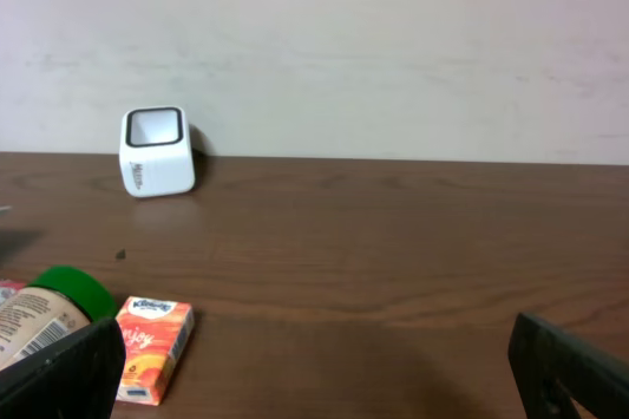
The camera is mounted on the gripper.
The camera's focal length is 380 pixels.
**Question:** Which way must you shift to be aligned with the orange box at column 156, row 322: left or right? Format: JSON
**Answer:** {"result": "left"}

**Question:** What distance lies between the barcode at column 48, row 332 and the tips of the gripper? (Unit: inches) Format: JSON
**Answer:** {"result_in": 8.7}

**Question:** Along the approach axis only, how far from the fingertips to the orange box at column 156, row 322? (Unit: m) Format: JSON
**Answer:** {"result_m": 0.148}

